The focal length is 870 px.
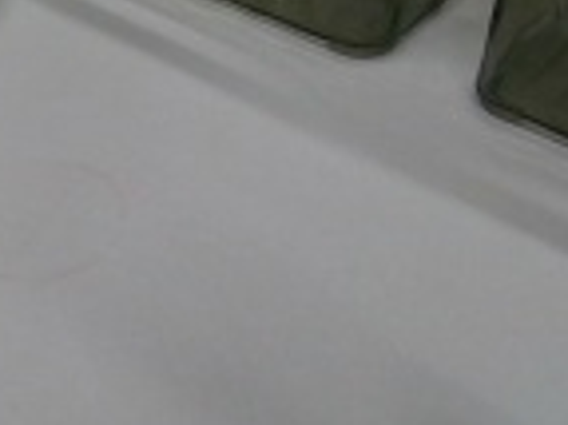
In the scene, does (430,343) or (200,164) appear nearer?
(430,343)

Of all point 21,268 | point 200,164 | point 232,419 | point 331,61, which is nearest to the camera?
point 232,419

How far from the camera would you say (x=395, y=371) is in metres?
0.172

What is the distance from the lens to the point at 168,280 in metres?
0.187

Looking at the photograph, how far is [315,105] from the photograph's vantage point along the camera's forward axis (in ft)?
0.752

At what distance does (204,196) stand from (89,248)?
1.19 inches

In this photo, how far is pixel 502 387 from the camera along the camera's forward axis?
0.170m

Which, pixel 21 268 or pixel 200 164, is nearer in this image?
pixel 21 268

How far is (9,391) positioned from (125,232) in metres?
0.048

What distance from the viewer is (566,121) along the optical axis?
0.720ft

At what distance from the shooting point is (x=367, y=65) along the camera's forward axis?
0.241 metres

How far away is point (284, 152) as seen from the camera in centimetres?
21.6

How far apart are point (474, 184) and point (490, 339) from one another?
43 mm

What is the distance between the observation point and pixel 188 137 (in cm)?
22.0

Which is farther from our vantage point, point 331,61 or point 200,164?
point 331,61

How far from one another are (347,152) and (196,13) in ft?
0.240

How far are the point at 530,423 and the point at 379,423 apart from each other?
0.026 m

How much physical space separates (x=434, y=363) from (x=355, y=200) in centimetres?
4.6

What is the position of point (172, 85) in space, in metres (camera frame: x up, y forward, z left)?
(0.034, 0.235, 0.030)

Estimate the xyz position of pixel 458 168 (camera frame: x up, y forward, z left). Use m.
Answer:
(0.009, 0.213, -0.038)

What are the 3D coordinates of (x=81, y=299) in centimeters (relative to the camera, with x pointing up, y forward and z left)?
(-1.9, 18.2, 4.3)

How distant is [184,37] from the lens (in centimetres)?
25.1

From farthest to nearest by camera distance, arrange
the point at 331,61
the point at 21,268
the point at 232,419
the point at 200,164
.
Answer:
the point at 331,61
the point at 200,164
the point at 21,268
the point at 232,419
